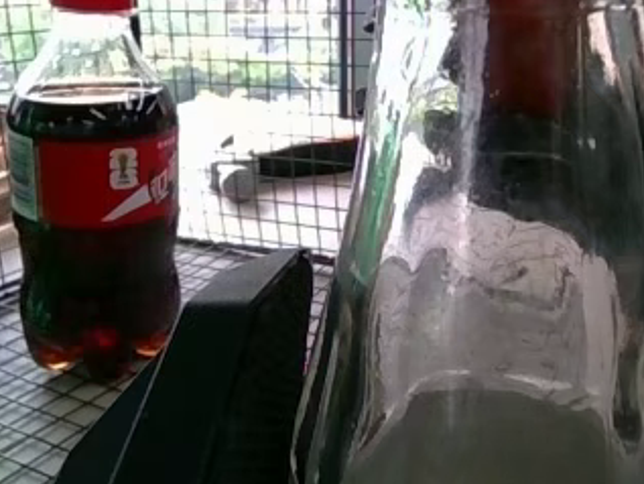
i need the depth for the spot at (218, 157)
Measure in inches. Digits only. 24.7
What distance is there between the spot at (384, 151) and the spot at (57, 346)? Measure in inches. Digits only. 11.0
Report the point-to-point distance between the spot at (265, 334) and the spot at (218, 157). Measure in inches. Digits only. 21.9
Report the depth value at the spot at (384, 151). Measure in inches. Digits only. 3.2
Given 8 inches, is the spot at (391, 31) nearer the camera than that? yes
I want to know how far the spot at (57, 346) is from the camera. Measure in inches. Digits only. 13.2
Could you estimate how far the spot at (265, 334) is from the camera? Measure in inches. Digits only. 3.2
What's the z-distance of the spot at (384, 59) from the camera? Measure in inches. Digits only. 3.3
